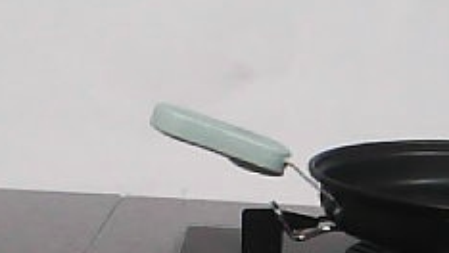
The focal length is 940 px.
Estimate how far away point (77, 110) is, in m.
0.736
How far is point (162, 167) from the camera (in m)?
0.747
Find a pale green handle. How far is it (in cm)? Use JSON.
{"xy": [259, 154], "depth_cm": 41.2}
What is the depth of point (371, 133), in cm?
73.9
